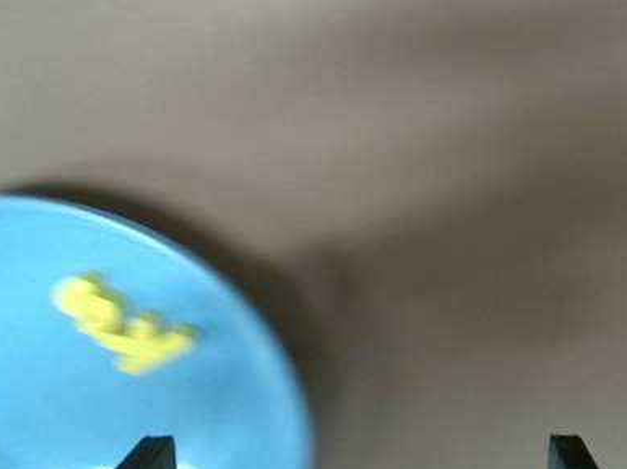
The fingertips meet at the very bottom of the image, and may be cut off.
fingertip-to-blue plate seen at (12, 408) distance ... 19.1 centimeters
